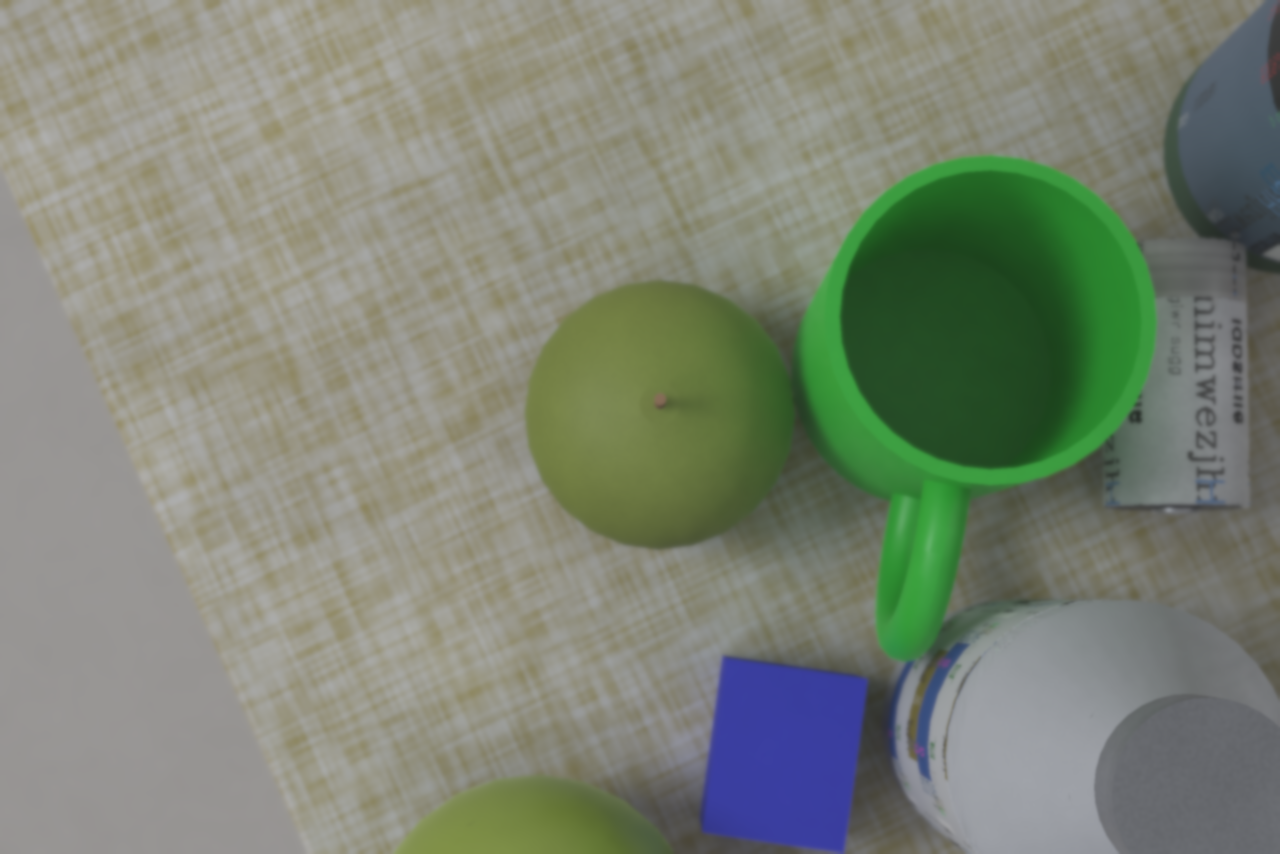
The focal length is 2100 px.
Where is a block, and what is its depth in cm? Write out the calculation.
Pixel: (782, 754)
Opposite edges: (770, 841), (795, 666)
Size in the image = √((795 - 770)² + (841 - 666)²) = 177 px
Physical size ≈ 3.9 cm
Depth = focal length × physical size / size in the image = 2100 × 3.9 / 177 = 46.3 cm
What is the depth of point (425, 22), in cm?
51.7
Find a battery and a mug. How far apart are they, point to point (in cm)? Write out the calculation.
Battery: at (1188, 388), depth ≈ 47.5 cm
Mug: at (968, 358), depth ≈ 50.5 cm
Difference across the image ≈ 4.6 cm
Depth difference = 50.5 - 47.5 = 3.0 cm
Straight-line distance = √(difference across the image² + depth difference²) = √(4.6² + 3.0²) = 5.5 cm
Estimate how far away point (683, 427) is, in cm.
45.2
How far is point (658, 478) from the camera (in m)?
0.45
